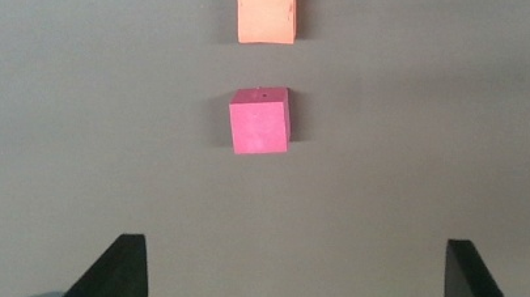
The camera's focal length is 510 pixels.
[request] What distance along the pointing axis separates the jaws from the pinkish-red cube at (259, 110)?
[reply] 15.5 inches more.
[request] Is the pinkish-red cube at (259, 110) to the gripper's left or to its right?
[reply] Left, no doubt.
